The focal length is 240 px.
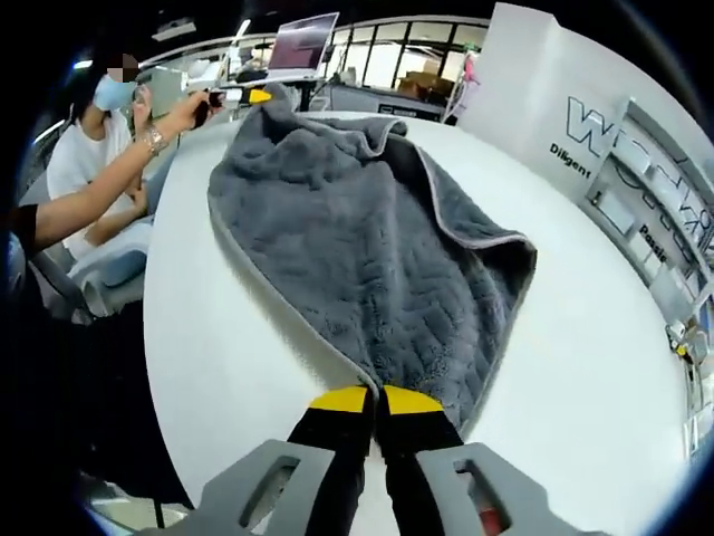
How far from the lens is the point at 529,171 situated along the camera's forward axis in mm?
740

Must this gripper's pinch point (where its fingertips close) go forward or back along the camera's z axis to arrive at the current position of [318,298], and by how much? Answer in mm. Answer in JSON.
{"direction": "forward", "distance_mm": 25}

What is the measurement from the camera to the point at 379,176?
25.8 cm

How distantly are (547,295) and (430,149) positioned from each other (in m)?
0.432

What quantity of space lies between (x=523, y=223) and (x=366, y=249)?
31.3 cm

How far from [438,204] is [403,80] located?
3.133 meters

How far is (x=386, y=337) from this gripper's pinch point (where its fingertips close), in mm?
22

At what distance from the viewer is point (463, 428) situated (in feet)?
0.377

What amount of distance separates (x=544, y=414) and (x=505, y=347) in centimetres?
7.1

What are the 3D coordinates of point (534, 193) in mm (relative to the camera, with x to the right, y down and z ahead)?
(456, -229, 502)

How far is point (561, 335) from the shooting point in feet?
0.599

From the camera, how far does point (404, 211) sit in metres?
0.235

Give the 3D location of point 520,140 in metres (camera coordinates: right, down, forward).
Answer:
(1.623, -1.470, 1.826)

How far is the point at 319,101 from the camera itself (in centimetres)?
182.4

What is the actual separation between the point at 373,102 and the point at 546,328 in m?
2.427

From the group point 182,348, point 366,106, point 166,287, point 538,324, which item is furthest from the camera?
point 366,106

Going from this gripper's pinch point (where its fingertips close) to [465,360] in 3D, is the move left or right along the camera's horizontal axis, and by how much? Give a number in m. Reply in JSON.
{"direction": "right", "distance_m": 0.050}

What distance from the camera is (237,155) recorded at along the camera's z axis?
0.784ft

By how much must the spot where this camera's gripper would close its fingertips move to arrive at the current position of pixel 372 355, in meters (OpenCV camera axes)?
(-0.010, -0.010, 0.002)

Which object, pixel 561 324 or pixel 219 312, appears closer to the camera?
pixel 219 312

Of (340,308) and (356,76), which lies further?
(356,76)

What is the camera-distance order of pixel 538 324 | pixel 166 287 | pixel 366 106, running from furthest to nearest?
pixel 366 106, pixel 538 324, pixel 166 287

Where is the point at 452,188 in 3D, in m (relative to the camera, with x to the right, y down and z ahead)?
(0.094, -0.100, 0.241)

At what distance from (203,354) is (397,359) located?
0.402ft

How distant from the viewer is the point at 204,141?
1.195 feet

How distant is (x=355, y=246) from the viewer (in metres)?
0.183

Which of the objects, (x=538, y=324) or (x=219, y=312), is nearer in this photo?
(x=219, y=312)
